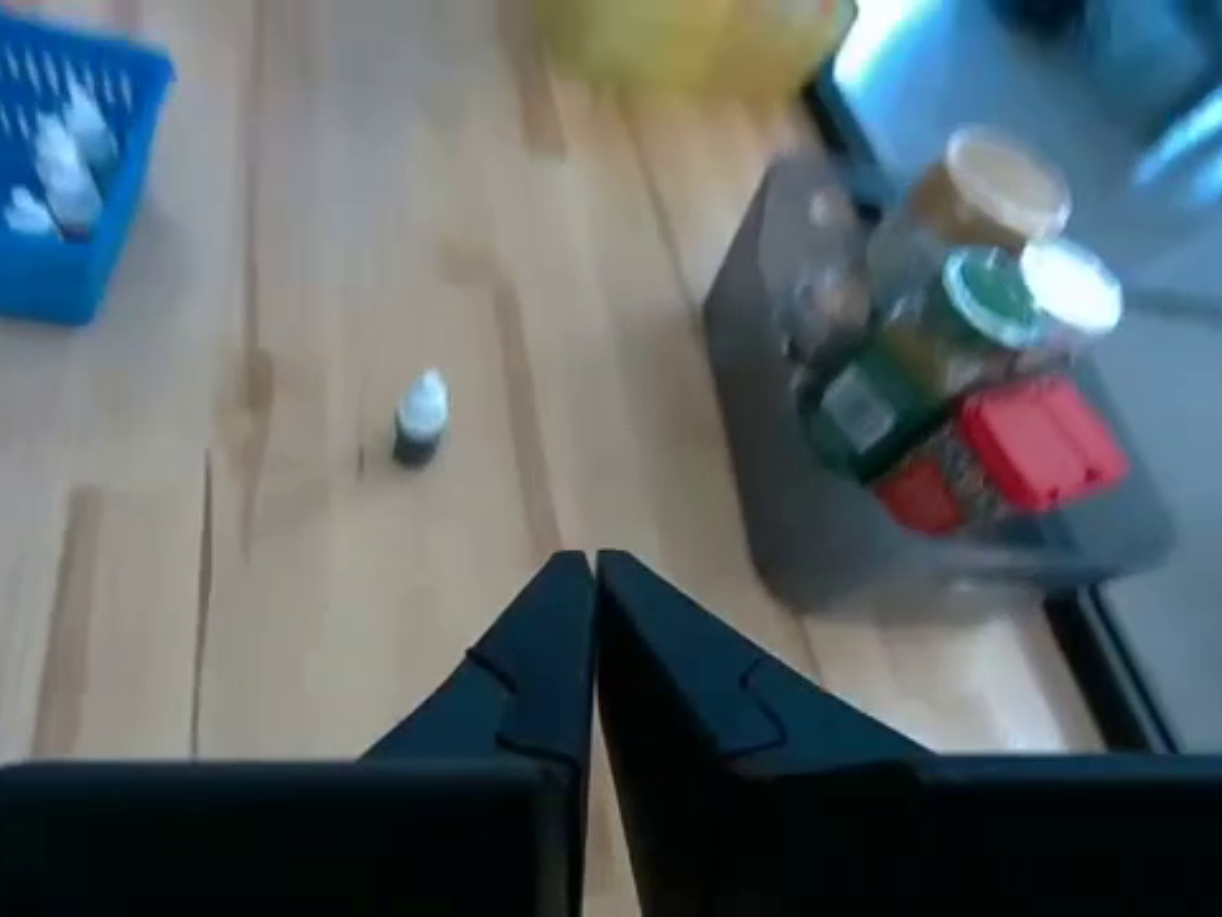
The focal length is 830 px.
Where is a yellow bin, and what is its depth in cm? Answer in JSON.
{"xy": [696, 47], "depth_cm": 49.3}
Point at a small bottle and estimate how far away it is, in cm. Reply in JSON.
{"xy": [423, 408], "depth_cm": 30.4}
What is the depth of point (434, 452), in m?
0.33
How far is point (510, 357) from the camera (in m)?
0.37
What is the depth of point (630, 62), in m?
0.49
